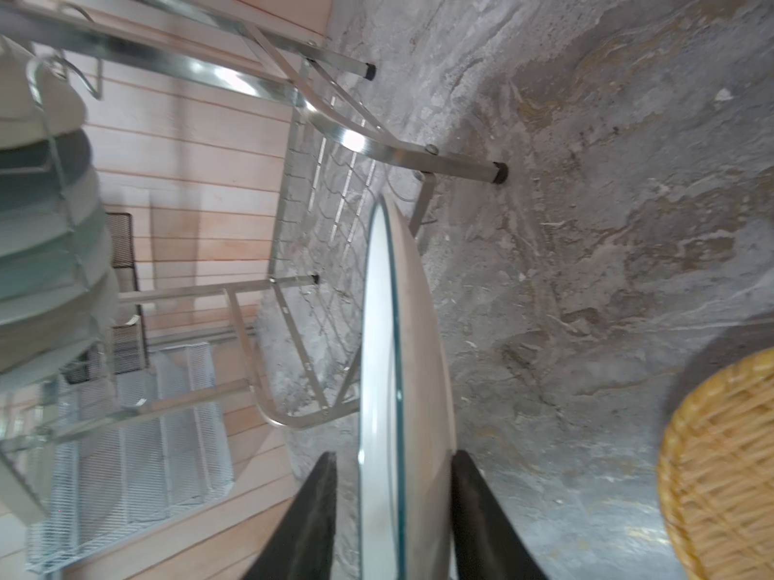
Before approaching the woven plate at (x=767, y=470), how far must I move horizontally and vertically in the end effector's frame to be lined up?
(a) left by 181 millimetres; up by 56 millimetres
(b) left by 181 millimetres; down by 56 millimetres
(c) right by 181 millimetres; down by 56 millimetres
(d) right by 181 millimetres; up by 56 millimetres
(c) right by 181 millimetres; down by 56 millimetres

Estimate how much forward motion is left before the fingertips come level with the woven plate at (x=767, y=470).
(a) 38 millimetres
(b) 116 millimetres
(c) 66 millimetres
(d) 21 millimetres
(a) 38 millimetres

